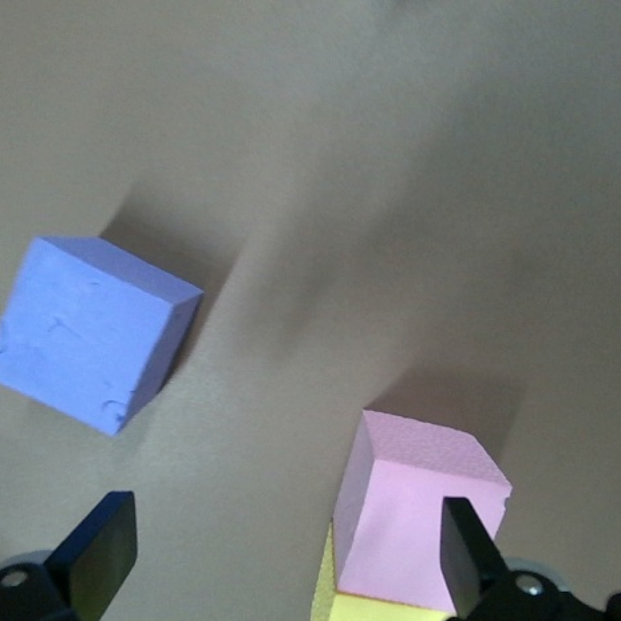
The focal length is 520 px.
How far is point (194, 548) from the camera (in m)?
0.285
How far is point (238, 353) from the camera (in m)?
0.267
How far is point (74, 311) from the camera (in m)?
0.203
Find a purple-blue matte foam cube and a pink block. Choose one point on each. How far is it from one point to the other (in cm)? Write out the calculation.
Purple-blue matte foam cube: at (95, 321), depth ≈ 20.4 cm
Pink block: at (407, 465), depth ≈ 21.5 cm
Gap in the image plane ≈ 13.8 cm
Depth gap = 21.5 - 20.4 = 1.1 cm
Total distance = √(gap in the image plane² + depth gap²) = √(13.8² + 1.1²) = 13.8 cm
